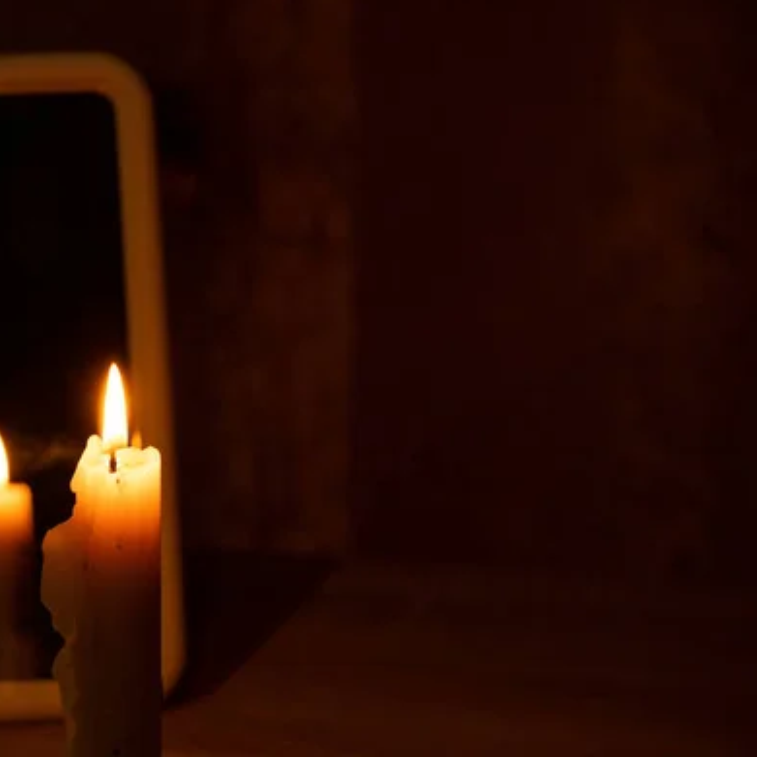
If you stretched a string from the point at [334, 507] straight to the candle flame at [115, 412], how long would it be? ~235 mm.
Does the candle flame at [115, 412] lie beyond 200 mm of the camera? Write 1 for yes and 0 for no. 1
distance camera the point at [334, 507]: ~697 mm.
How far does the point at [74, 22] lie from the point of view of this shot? ~681 mm.
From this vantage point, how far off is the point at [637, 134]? ~643 mm.
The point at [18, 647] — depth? ~573 mm.
